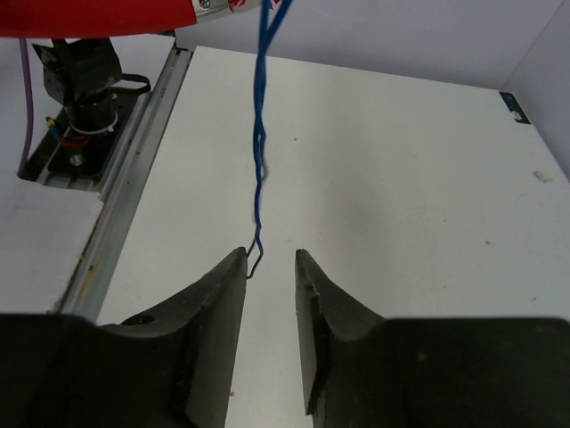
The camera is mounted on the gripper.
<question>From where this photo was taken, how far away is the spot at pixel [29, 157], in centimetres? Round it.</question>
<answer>about 48 cm</answer>
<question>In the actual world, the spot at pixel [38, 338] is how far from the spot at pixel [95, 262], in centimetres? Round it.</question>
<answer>about 42 cm</answer>
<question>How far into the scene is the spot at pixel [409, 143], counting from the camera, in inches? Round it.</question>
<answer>about 24 in</answer>
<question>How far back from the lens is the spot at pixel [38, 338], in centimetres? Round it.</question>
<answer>about 3 cm</answer>
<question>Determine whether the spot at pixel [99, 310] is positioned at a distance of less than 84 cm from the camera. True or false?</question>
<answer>true</answer>
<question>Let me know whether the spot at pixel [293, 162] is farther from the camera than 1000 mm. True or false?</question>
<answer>false</answer>
